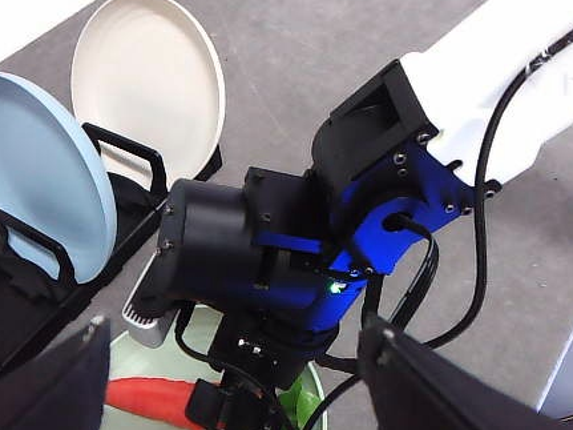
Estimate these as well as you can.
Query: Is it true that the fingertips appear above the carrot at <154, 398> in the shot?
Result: Yes.
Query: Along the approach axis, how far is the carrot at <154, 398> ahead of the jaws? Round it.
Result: Approximately 0.24 m.
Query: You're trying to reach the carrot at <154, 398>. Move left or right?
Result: I'm going with left.
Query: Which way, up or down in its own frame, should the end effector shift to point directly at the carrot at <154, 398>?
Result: You'd move down.
